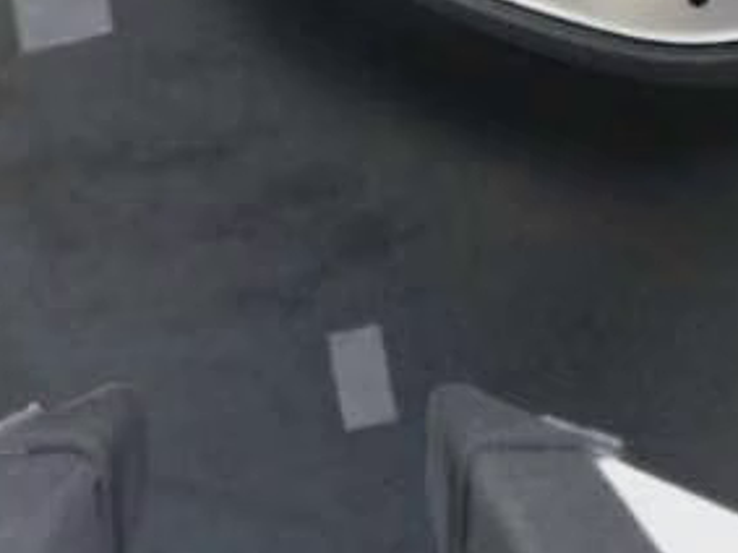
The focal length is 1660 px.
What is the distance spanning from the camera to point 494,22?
0.295 m

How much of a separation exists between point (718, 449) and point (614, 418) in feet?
0.064

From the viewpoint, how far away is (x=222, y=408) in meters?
0.311

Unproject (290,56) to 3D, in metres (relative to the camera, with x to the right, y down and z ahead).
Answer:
(-0.016, -0.043, 0.333)

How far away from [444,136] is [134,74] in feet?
0.207

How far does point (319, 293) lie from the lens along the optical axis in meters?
0.317

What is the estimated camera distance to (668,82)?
0.303 m

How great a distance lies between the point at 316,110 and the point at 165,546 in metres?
0.090

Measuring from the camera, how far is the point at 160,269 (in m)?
0.320

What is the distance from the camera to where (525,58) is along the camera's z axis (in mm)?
330

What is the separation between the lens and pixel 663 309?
31.3 centimetres

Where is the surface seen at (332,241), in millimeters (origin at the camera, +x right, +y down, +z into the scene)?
(-7, -7, 320)

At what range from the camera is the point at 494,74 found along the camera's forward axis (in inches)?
12.96

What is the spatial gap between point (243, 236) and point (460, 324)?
45mm

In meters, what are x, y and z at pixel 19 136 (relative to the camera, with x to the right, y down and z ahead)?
(-0.069, -0.028, 0.331)

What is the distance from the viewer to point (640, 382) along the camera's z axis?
12.15 inches

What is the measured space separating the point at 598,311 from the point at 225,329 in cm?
7.0

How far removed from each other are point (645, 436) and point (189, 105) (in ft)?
0.359
